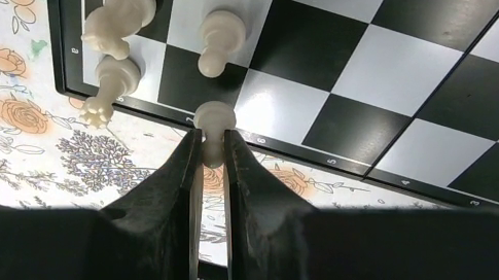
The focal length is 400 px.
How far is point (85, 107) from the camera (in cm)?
14.2
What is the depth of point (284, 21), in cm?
13.3
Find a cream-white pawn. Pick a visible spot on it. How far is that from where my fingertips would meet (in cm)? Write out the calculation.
Where the fingertips would meet: pixel (211, 141), depth ≈ 14.9 cm
Cream-white pawn: pixel (214, 117), depth ≈ 15.0 cm
Ahead = object depth − fingertip depth = 15.0 − 14.9 = 0.1 cm
Right of the fingertips ≈ 0.1 cm
Down from the fingertips ≈ -0.9 cm
Total distance = √(ahead² + right² + down²) = √(0.1² + 0.1² + (-0.9)²) = 0.9 cm
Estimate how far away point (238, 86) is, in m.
0.156
